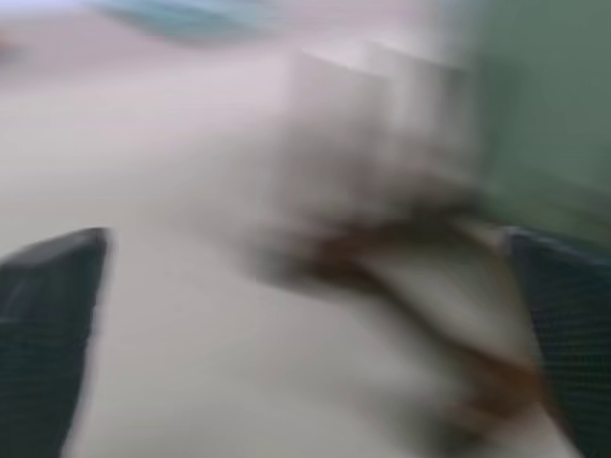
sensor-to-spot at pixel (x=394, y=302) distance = 0.246 metres.
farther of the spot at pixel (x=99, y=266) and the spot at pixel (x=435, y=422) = The spot at pixel (x=435, y=422).
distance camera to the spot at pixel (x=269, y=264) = 0.253 metres.
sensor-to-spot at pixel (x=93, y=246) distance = 0.092 metres.
